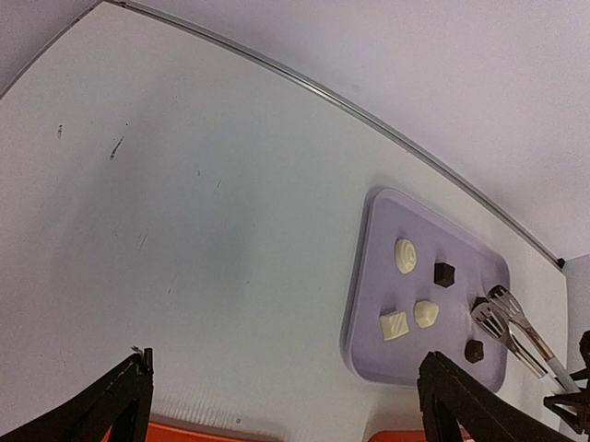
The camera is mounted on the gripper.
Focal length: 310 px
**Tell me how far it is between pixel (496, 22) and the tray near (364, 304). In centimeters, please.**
34.8 cm.

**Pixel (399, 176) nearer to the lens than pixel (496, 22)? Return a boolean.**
False

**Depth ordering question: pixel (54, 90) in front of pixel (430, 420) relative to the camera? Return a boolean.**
False

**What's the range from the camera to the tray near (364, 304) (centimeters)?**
30.4 cm.

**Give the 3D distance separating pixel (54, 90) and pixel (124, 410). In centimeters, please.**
31.1 cm.

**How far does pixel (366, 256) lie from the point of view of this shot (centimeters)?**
31.3 cm.

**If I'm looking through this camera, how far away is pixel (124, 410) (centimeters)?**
7.5 cm.

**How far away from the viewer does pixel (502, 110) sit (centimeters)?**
34.9 cm.

